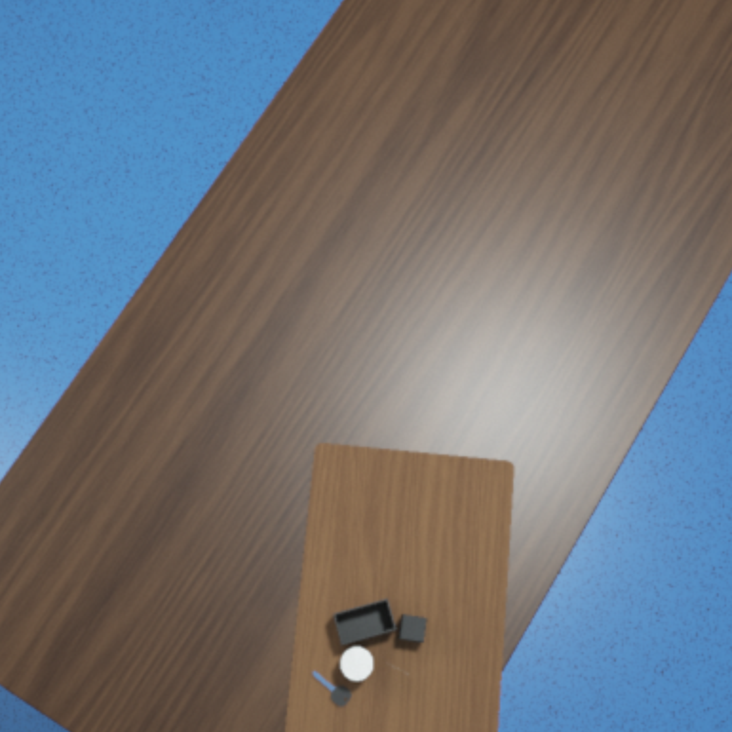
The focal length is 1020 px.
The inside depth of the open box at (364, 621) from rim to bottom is 33 mm.
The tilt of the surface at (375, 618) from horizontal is 1°.
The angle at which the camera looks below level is 74°.
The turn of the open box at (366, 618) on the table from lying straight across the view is 16°.
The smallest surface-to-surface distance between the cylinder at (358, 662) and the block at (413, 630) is 38 mm.
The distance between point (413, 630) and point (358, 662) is 73 mm.
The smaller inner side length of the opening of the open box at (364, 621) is 33 mm.
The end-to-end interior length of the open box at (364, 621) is 61 mm.
